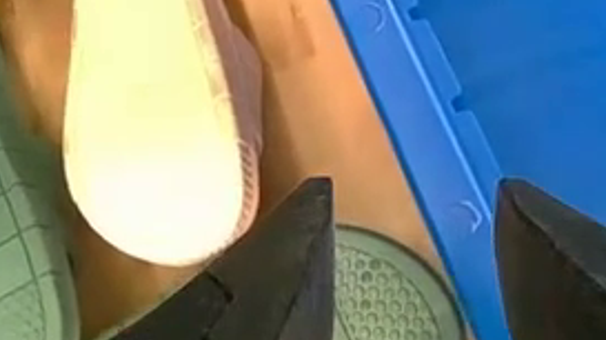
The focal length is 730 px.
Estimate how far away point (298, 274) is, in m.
0.074
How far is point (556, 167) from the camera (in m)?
0.384
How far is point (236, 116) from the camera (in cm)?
34.8
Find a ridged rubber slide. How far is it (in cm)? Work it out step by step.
Location: (167, 70)
Edges: (69, 73), (258, 73)
Span in the image = 258 - 69 = 189 px
True span ≈ 10.2 cm
Distance = focal length × true span / span in the image = 730 × 10.2 / 189 = 39.4 cm
